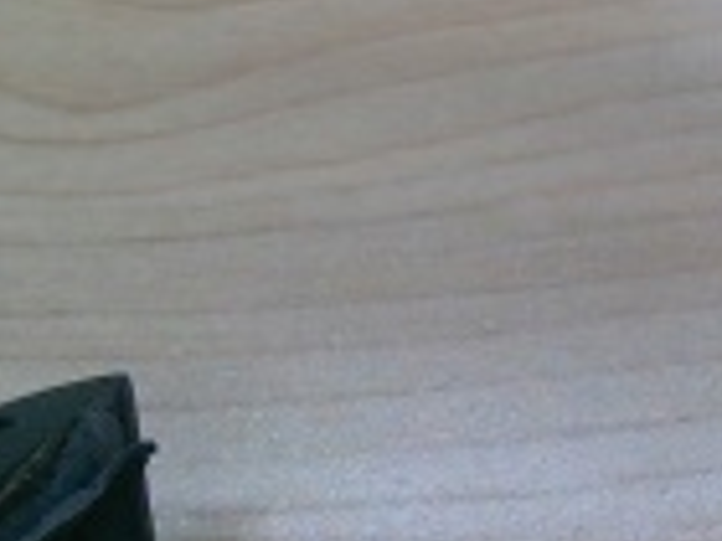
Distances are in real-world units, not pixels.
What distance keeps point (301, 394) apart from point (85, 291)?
25 mm

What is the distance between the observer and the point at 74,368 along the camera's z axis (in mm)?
114

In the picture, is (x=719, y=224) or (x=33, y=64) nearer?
(x=719, y=224)

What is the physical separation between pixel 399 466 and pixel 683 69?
0.174 feet

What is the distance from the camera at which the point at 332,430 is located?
10.6 centimetres

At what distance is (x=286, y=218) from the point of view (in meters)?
0.12

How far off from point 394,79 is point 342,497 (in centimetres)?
4.7

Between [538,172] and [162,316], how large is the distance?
0.04 metres

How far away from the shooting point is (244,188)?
121 mm

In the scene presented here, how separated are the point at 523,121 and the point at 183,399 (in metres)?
0.04

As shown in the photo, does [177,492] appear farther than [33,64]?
No

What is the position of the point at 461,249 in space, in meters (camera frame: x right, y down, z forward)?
(0.010, -0.002, 0.113)

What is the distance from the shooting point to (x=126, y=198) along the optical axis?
4.84 inches

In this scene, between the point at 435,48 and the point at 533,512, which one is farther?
the point at 435,48

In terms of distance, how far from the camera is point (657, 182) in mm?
113

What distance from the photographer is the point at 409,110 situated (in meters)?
0.12

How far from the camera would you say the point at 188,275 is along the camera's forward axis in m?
0.12

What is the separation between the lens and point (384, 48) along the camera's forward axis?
0.418ft

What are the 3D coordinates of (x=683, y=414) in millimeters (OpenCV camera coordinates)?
(30, 13, 100)

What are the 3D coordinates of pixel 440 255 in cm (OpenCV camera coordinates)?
(0.8, -0.1, 11.3)
